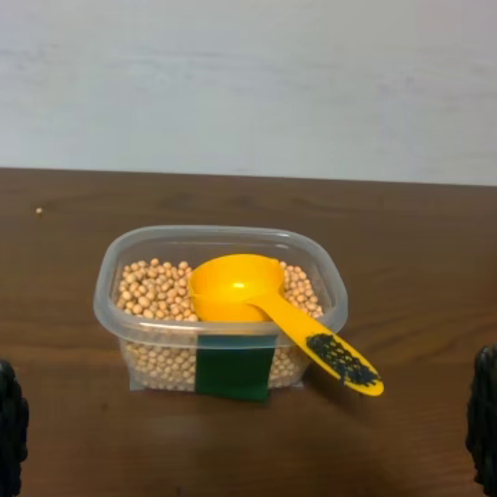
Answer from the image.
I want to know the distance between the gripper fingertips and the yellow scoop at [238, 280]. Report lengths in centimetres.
21.3

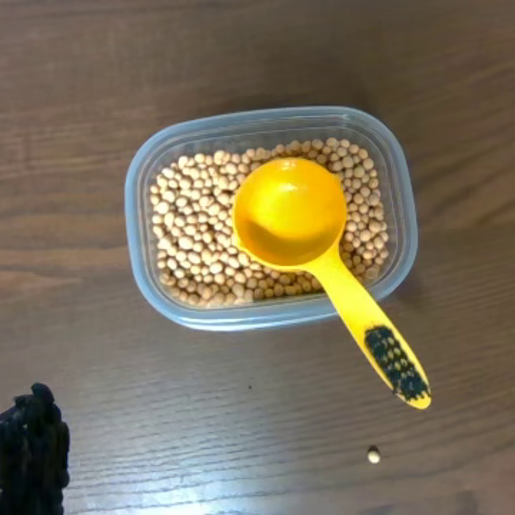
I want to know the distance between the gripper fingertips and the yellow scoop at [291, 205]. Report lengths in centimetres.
18.6

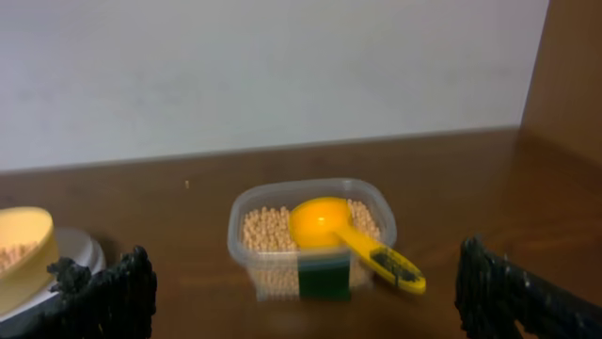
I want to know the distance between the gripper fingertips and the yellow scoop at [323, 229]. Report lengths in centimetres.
20.5

